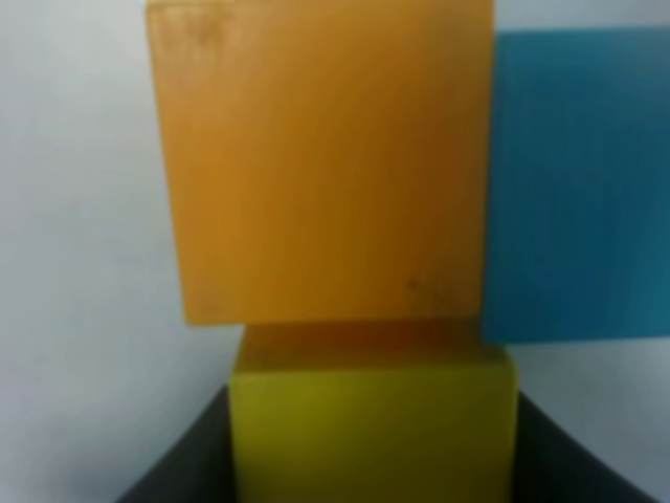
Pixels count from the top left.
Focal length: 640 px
Does the spot at pixel <446, 117> fall at a range of less than 21 centimetres from the camera?
yes

How much distance separates the camera from the spot at pixel <238, 176>?
around 9.2 centimetres

How far does the camera sit from the yellow block @ <372, 434>?
around 10.6 centimetres

With the spot at pixel <226, 23> as zero, what's the depth of the spot at pixel <43, 49>?
around 3.6 centimetres

The spot at pixel <388, 482> or the spot at pixel <96, 379>, which one's closer?
the spot at pixel <388, 482>

Find the depth of the spot at pixel <469, 194>.
around 9.4 centimetres

distance the yellow block @ <372, 434> and the spot at pixel <238, 176>
around 4.8 centimetres

What's the as-the-crow-flies distance from the spot at pixel <226, 23> to the spot at pixel <469, 194>?
around 4.1 centimetres

